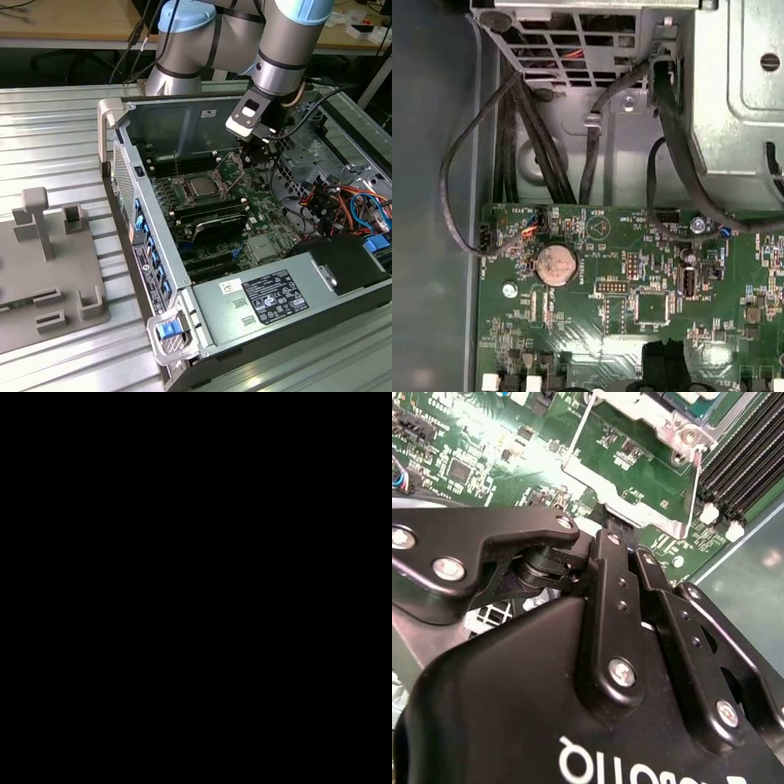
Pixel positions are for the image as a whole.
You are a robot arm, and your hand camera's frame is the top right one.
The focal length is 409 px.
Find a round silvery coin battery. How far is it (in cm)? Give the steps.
Position in the image: (555, 265)
Opposite edges: (541, 279), (571, 249)
Apparent size = sqrt((571 - 541)^2 + (279 - 249)^2) = 42 px
Actual size: about 2.1 cm
Depth = focal length * actual size / apparent size = 409 * 2.1 / 42 = 20.5 cm
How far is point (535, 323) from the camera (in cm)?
20.6
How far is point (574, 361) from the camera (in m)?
0.205
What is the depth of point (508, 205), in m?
0.209
